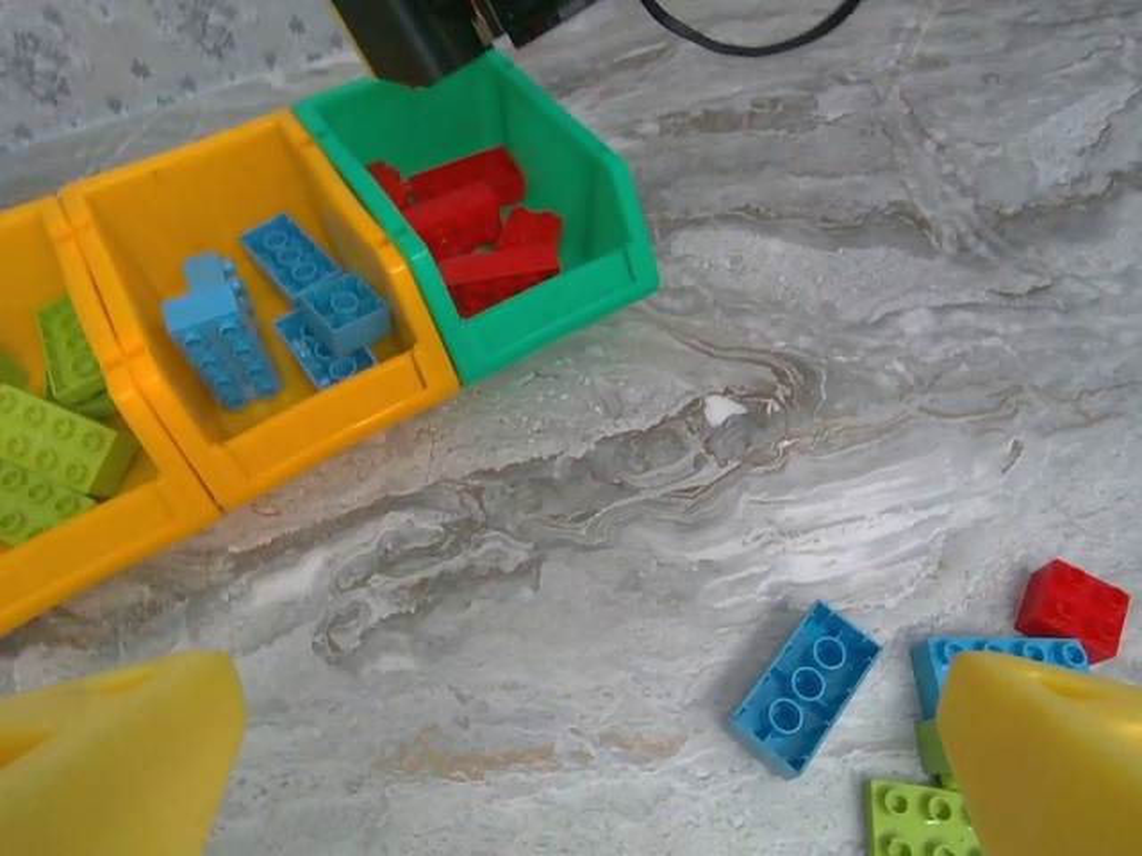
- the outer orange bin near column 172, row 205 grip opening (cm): 12
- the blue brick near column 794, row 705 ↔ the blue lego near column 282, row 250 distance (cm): 35
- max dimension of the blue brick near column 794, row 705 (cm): 6
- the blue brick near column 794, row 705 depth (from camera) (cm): 27
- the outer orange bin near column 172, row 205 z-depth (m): 0.37
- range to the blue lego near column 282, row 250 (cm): 39
